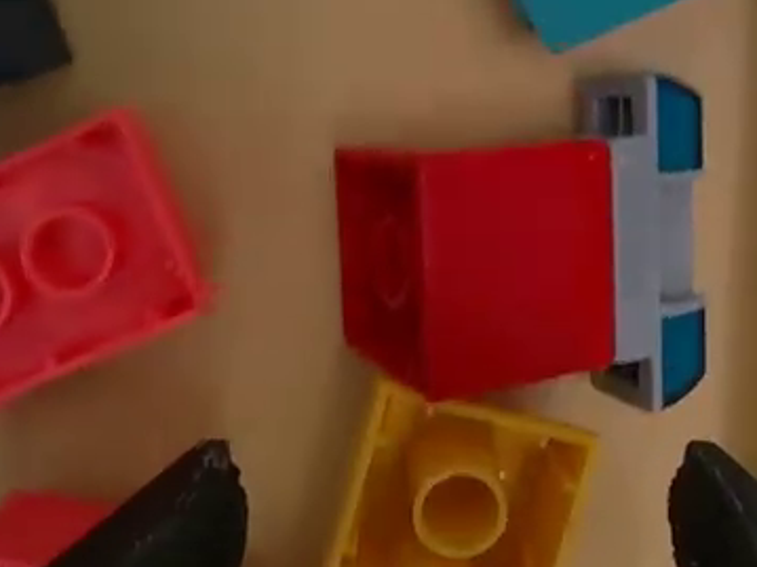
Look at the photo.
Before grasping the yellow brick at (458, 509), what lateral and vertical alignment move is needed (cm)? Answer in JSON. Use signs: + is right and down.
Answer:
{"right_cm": 0, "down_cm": 2}
